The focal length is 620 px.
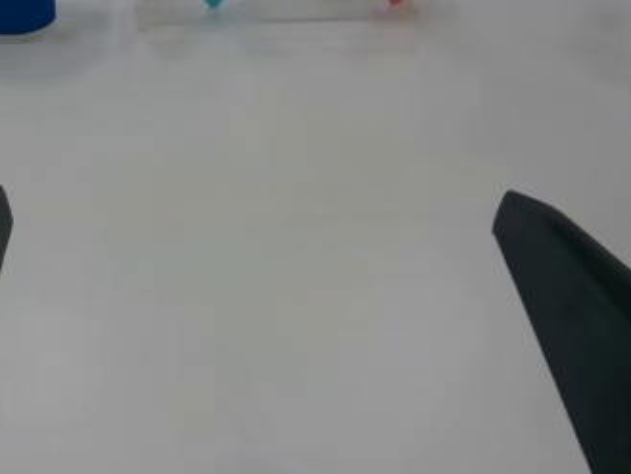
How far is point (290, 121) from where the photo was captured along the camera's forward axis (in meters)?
0.399

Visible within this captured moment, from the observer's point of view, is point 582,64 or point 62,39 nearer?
point 62,39

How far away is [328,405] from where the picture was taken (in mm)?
256

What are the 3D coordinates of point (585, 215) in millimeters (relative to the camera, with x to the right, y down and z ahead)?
(143, -11, 362)

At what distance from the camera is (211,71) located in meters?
0.438

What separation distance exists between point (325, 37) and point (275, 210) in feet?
0.686

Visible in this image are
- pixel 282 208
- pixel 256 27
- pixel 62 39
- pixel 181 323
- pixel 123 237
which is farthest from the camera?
pixel 256 27

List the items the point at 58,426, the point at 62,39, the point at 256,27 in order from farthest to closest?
the point at 256,27 → the point at 62,39 → the point at 58,426

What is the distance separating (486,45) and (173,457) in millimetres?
399

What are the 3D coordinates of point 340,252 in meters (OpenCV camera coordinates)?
(0.011, 0.008, 0.320)

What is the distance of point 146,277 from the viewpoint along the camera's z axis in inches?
11.50

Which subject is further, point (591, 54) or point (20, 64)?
point (591, 54)

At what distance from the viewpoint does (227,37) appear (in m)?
0.477

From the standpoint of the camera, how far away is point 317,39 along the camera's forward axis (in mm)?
485

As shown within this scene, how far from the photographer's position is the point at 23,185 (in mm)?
329

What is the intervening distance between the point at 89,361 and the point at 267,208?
129mm

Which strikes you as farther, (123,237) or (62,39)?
(62,39)

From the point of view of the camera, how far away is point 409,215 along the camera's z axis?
0.346m

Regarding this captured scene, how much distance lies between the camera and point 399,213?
13.64 inches

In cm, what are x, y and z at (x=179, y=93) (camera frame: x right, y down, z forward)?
(-9.2, -9.8, 41.2)

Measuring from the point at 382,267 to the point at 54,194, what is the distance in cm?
18.0

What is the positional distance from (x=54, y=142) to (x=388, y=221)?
203 mm

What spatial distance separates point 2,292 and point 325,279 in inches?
6.08
